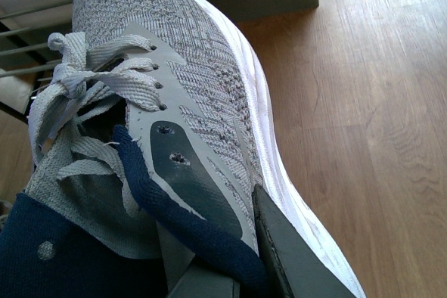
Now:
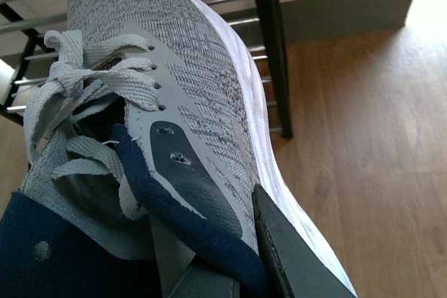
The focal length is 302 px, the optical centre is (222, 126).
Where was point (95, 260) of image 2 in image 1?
moved
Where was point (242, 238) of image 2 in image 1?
on the gripper
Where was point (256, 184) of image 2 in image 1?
on the gripper
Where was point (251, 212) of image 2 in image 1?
on the gripper
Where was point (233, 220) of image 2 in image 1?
on the gripper
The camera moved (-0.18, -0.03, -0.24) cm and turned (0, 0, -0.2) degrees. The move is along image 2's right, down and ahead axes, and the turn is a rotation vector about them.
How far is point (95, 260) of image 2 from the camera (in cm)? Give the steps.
Match in image 1: it moved, so can't triangulate
Depth by eye ≈ 10.3 cm
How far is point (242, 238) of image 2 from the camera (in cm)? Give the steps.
Match in image 1: it moves with the camera, so can't triangulate
Depth by eye ≈ 6.9 cm
